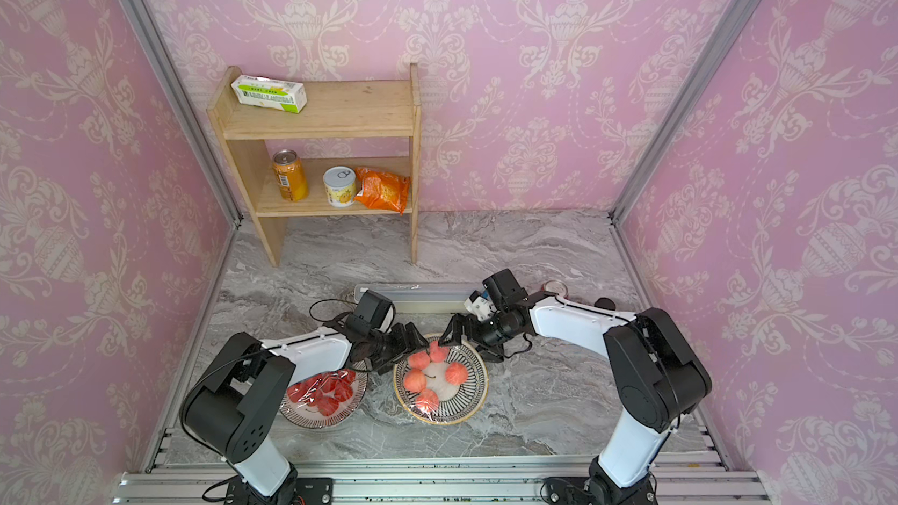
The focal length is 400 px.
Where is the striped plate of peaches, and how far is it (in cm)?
(441, 384), 88.8 cm
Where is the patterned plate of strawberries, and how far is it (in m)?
(323, 401), 0.837 m
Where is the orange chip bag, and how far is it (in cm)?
(377, 190), 92.2 cm
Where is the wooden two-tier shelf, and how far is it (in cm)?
(244, 115), 82.1 cm
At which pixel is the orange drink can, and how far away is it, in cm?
(290, 170), 88.1 cm
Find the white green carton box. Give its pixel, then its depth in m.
(276, 93), 0.793 m
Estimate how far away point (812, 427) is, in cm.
67.7
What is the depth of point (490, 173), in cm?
114.1
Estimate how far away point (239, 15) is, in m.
0.829
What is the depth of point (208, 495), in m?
0.740
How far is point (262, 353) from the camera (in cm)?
51.5
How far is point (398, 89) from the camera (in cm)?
89.0
